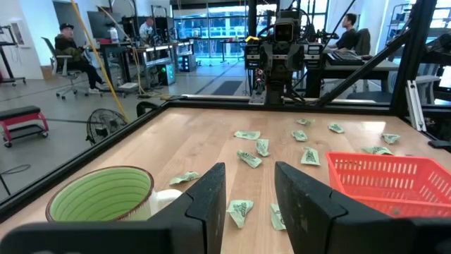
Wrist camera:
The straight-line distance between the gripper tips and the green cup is 194 millimetres.
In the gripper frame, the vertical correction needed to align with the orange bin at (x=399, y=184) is 146 millimetres down.
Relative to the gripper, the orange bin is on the right.
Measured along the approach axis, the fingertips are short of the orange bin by 207 millimetres.
